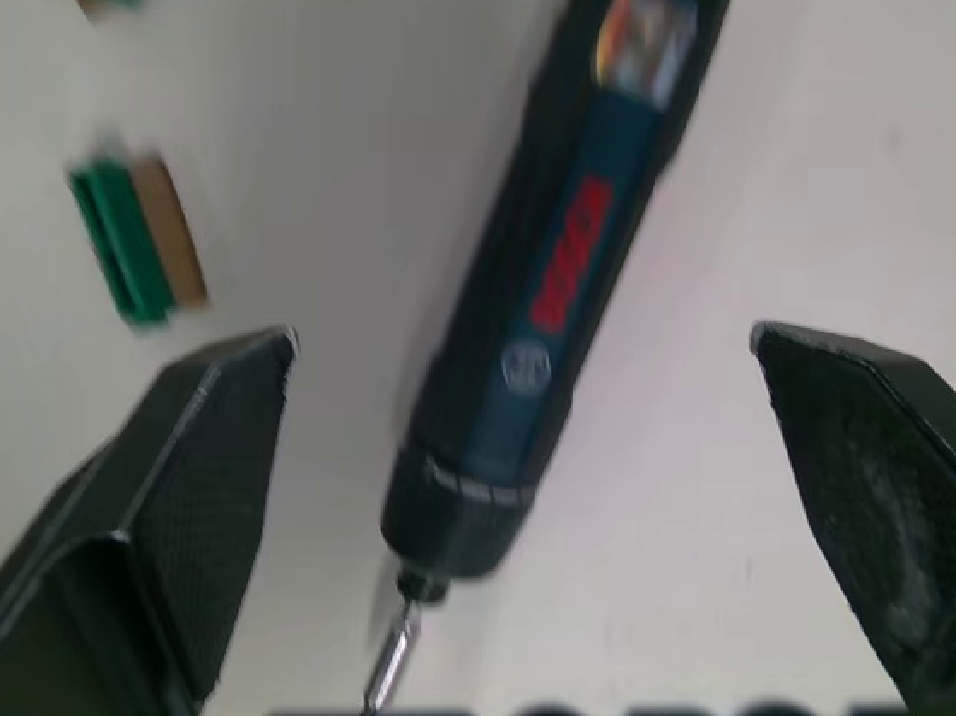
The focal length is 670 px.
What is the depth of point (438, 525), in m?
0.172
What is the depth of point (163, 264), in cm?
19.1
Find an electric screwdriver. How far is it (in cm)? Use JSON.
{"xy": [614, 88], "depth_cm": 15.5}
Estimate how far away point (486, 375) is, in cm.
16.5
